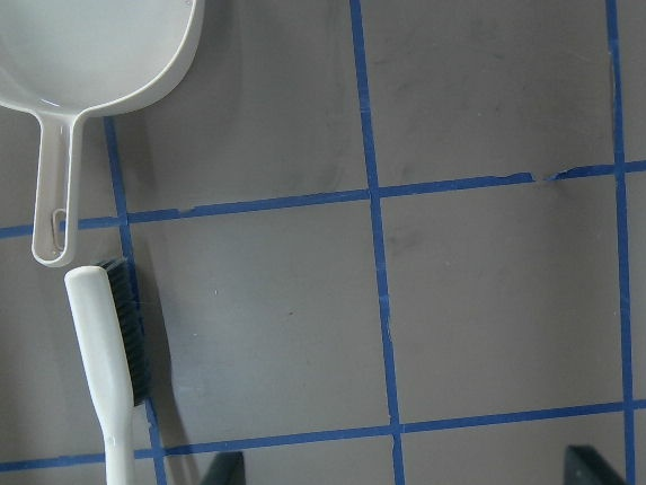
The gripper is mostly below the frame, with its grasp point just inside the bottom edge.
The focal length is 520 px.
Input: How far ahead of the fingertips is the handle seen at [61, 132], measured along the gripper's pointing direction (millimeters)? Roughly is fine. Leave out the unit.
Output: 303
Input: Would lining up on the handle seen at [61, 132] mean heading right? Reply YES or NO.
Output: NO
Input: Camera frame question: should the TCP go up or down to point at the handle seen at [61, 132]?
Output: up
